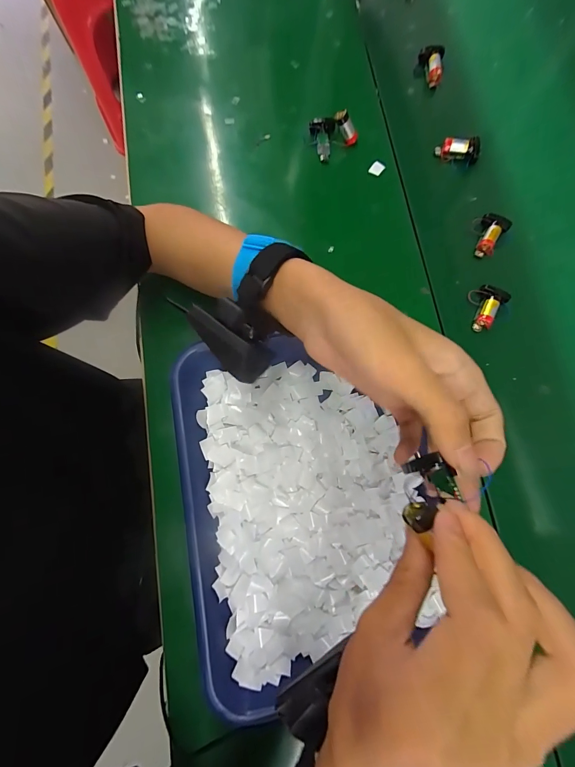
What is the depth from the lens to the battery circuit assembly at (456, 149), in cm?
42.9
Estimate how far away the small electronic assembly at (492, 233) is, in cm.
40.8
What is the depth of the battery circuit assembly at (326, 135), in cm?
42.6
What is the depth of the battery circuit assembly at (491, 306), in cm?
39.2
